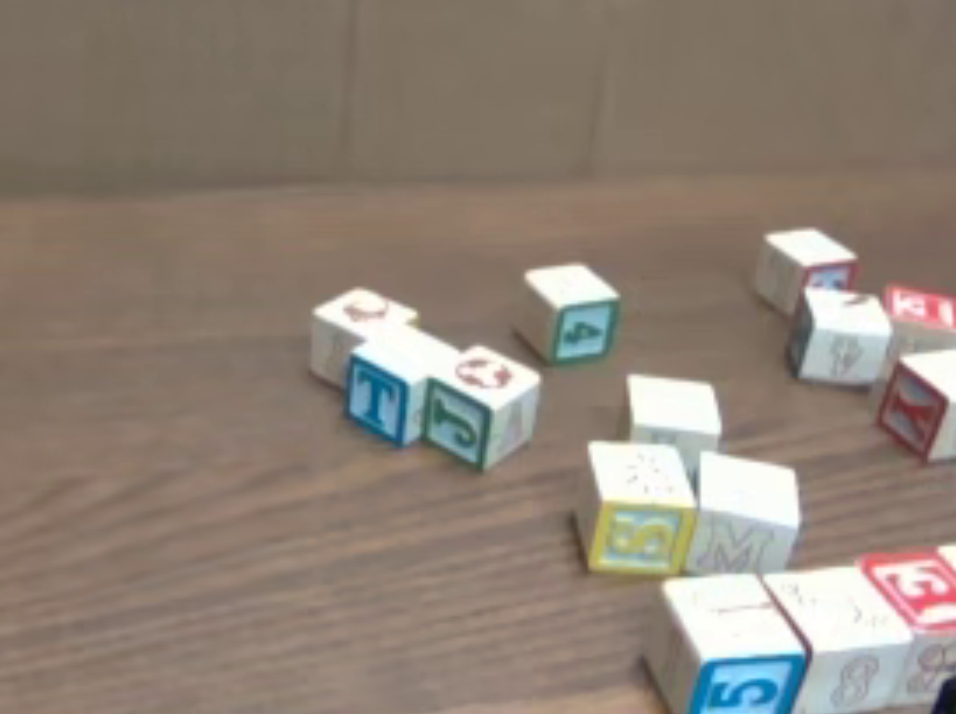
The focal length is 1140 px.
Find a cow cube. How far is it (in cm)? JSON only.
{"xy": [723, 656], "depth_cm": 29.9}
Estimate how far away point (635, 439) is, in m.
0.397
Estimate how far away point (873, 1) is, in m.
0.646
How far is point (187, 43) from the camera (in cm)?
59.1
